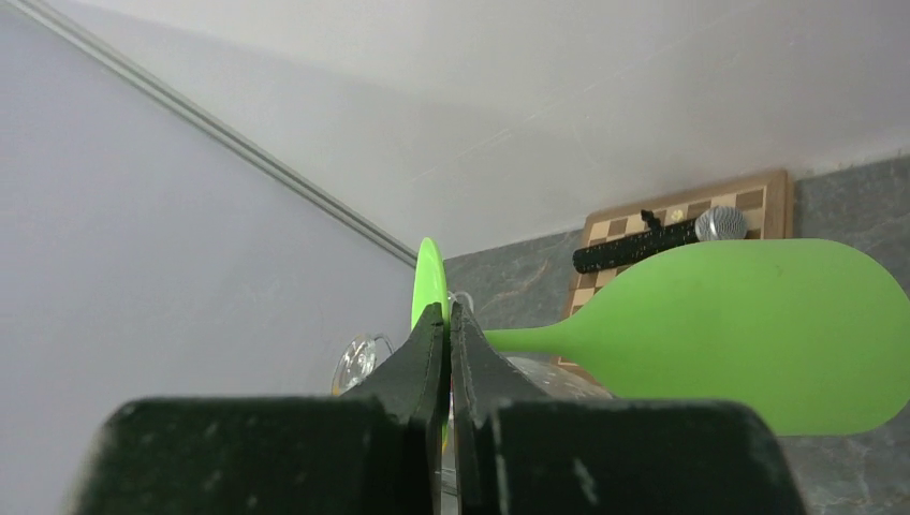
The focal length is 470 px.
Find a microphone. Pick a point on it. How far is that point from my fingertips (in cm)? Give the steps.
Where the fingertips would meet: pixel (449, 312), depth ≈ 14.9 cm
Microphone: pixel (721, 224), depth ≈ 52.6 cm
Forward = object depth - fingertip depth = 52.6 - 14.9 = 37.7 cm
Right of the fingertips ≈ 30.8 cm
Down from the fingertips ≈ -5.7 cm
Total distance = sqrt(forward^2 + right^2 + down^2) = sqrt(37.7^2 + 30.8^2 + (-5.7)^2) = 49.0 cm
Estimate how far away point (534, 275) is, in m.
0.841
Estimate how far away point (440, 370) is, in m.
0.093
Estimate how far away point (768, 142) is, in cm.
55.6
